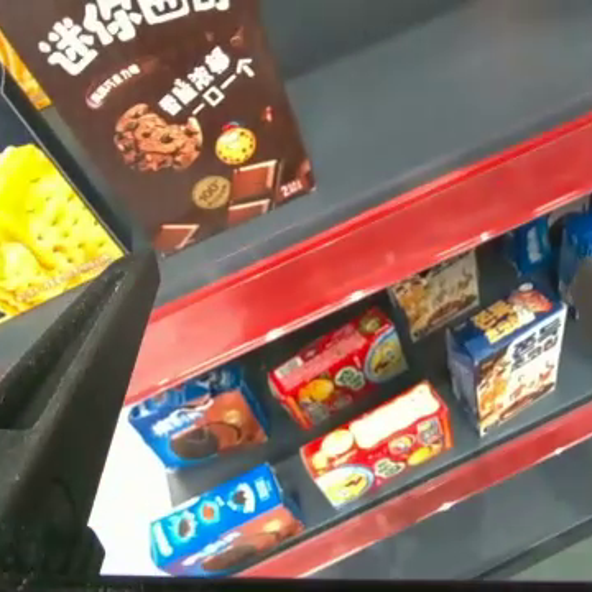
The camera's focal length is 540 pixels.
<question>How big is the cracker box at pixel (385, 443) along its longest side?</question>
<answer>Around 0.148 metres, longest side.</answer>
